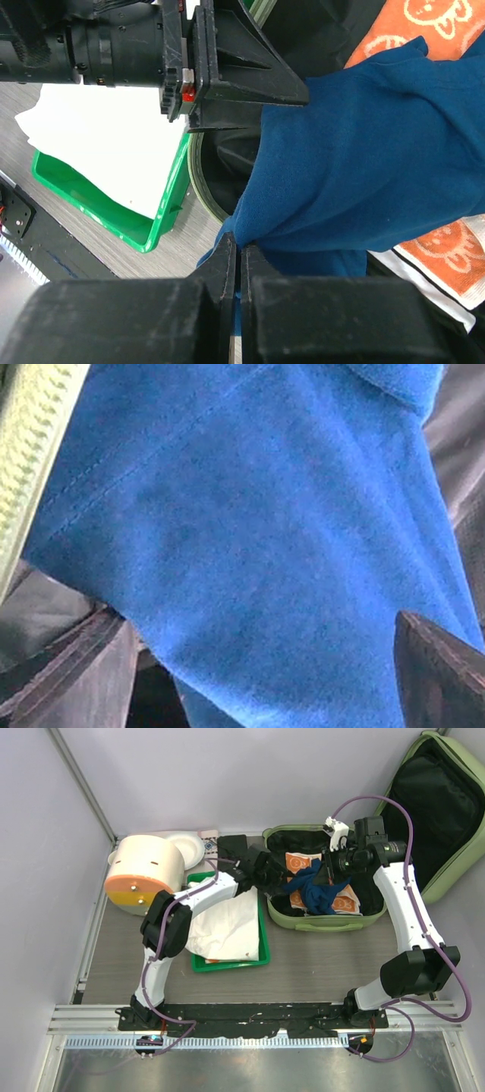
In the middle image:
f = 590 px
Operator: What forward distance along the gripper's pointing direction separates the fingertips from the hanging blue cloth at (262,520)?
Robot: 1.0 inches
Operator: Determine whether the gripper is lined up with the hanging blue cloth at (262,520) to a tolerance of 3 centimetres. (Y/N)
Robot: Y
